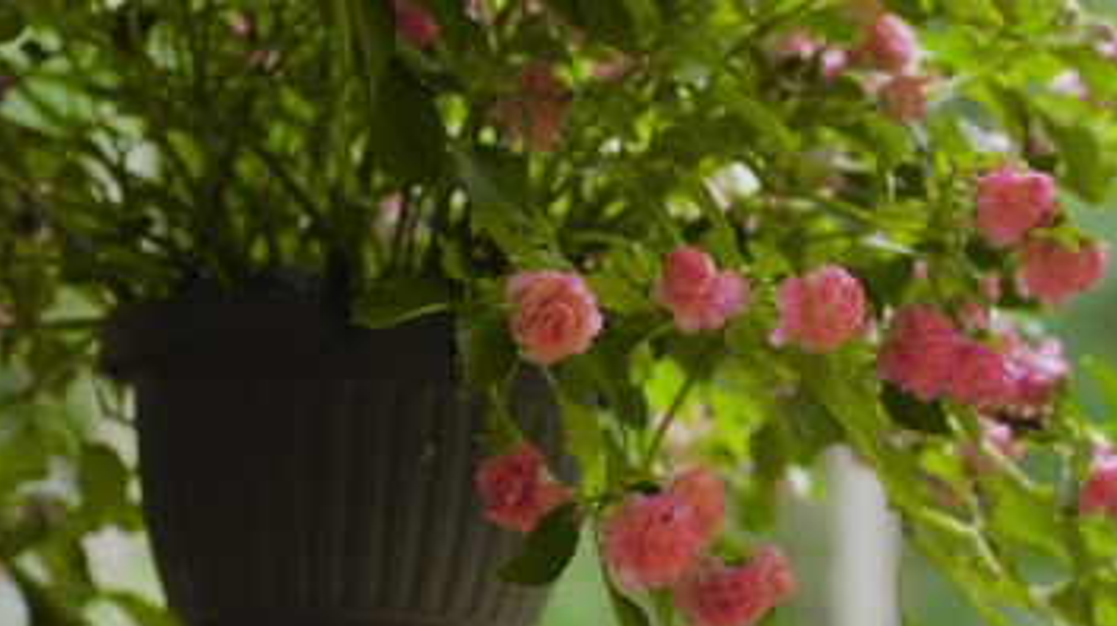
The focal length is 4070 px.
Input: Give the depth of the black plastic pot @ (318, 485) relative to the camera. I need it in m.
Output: Maybe 1.877 m.
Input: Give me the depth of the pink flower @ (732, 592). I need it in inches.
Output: About 66.4 in from the camera.
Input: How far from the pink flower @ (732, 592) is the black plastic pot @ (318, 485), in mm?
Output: Looks like 263 mm.
